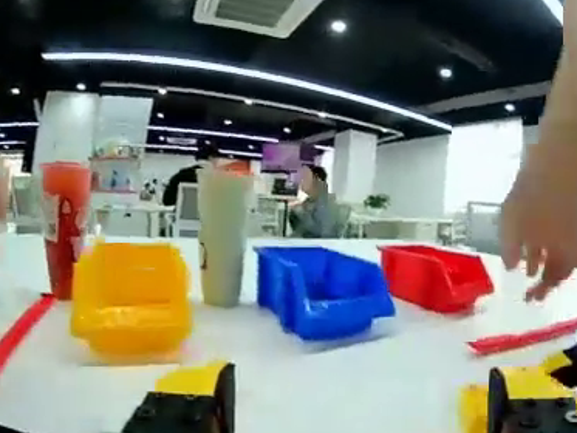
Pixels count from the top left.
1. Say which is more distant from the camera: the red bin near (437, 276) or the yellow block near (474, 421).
the red bin
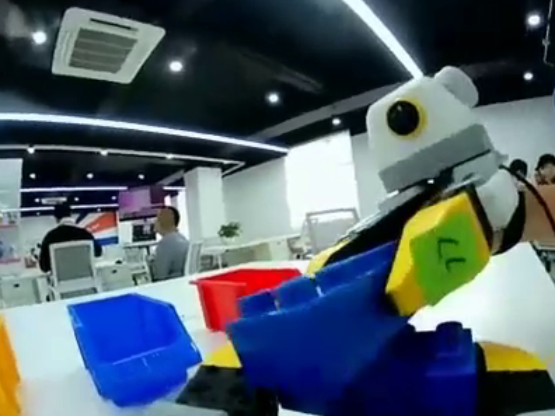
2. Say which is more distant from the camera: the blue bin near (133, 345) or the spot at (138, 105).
the spot at (138, 105)
